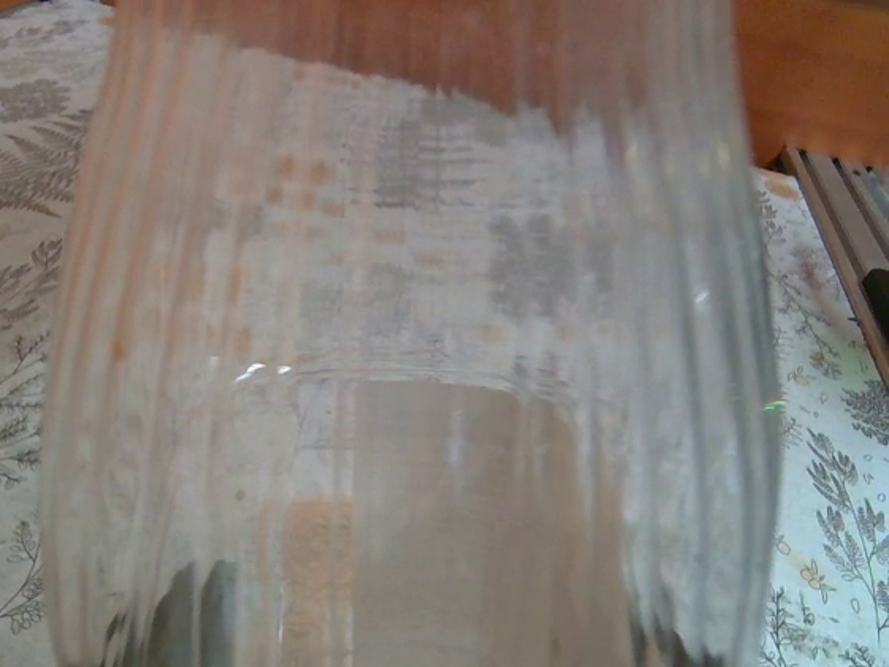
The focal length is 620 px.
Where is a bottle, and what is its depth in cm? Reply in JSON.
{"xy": [411, 452], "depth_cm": 22.1}
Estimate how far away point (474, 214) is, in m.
0.317
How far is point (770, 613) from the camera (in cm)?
23.4
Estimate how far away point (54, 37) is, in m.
0.526
